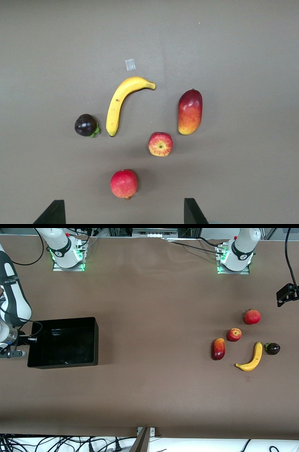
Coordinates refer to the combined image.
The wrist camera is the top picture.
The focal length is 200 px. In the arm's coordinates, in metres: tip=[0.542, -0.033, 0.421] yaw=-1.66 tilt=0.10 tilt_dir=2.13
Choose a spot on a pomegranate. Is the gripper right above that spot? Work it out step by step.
Pomegranate: at (124, 184)
Going straight down, the gripper lands at: (147, 126)
Gap right in the picture ≈ -0.059 m
Gap up in the picture ≈ -0.147 m
Picture right, in the arm's axes = (cos(yaw), sin(yaw)) = (cos(-1.66), sin(-1.66)) = (-0.089, -0.996)
Picture up, in the arm's axes = (-sin(yaw), cos(yaw)) = (0.996, -0.089)
Move = gap right × picture right + gap up × picture up = -0.059 × (-0.089, -0.996) + (-0.147) × (0.996, -0.089) = (-0.141, 0.072) m
Target = tip + move = (0.542, -0.033) + (-0.141, 0.072) = (0.401, 0.039) m
Distance to move = √((-0.141)² + 0.072²) = 0.158 m
Lined up (within 0.02 m)? 0.158 ≥ 0.02, so no
